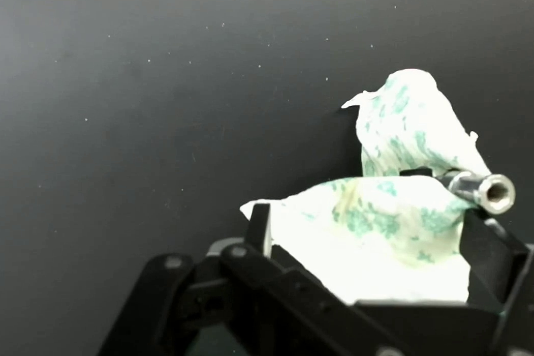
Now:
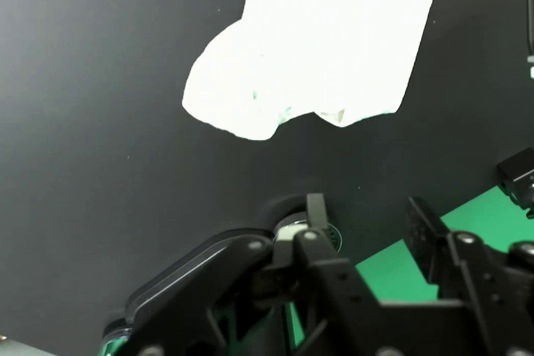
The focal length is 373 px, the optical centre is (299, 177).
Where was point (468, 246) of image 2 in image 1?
on the gripper
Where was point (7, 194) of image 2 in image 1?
out of view
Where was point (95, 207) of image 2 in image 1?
out of view
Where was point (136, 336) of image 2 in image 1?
on the gripper
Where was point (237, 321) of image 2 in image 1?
on the gripper
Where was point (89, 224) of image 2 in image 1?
out of view
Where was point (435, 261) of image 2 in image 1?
on the gripper
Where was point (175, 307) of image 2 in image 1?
on the gripper
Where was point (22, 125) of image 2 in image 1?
out of view
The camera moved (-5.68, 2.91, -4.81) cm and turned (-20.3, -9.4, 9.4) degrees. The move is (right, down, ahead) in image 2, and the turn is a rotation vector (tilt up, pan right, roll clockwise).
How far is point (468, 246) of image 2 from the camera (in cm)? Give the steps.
Match in image 1: it moves with the camera, so can't triangulate
Estimated depth ≈ 12.1 cm
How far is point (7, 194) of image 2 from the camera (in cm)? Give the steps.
Match in image 1: out of view, so can't triangulate
Estimated depth ≈ 40.1 cm
